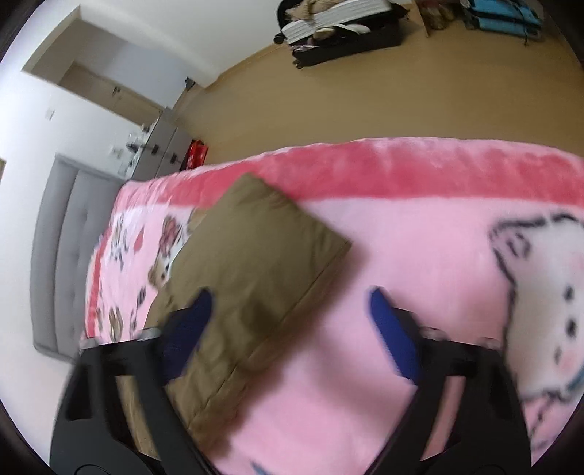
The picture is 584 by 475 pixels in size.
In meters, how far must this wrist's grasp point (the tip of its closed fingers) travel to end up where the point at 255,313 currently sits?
0.055

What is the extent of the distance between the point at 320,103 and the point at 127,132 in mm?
1565

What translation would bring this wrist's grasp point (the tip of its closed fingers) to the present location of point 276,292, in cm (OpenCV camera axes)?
(-1.3, 0.8, 3.8)

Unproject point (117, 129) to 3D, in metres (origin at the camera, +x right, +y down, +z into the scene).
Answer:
(-1.430, -0.854, 1.289)

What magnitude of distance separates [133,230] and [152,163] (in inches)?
34.80

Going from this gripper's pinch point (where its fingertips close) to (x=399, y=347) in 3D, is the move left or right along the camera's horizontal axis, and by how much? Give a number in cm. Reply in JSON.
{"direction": "right", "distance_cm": 4.4}

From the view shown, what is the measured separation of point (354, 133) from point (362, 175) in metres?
0.742

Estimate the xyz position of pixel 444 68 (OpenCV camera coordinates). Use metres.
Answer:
(0.668, -0.719, 0.609)

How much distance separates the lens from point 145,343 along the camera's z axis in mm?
66

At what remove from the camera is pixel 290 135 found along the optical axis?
1.026 metres

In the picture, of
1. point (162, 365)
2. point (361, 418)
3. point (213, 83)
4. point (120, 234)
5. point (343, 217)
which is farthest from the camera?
point (213, 83)

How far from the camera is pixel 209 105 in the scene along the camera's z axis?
1.946m

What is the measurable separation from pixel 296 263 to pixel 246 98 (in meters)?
1.754

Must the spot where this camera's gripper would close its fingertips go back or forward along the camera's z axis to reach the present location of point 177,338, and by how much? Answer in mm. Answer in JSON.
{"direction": "back", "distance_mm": 51}

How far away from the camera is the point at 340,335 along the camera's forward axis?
0.153 meters

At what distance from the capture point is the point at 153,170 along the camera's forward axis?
127.7cm

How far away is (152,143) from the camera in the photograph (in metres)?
1.230

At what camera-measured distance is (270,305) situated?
166mm

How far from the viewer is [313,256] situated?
0.540 feet

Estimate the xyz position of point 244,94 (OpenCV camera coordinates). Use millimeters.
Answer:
(-386, -1140, 1565)

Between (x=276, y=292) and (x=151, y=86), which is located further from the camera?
(x=151, y=86)

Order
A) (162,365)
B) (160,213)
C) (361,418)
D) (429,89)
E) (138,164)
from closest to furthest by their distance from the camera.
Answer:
(162,365), (361,418), (160,213), (429,89), (138,164)

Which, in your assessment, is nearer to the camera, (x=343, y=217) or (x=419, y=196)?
(x=419, y=196)

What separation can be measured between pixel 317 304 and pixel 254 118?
4.595 feet

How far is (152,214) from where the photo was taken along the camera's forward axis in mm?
507

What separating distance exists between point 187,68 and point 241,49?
2.221ft
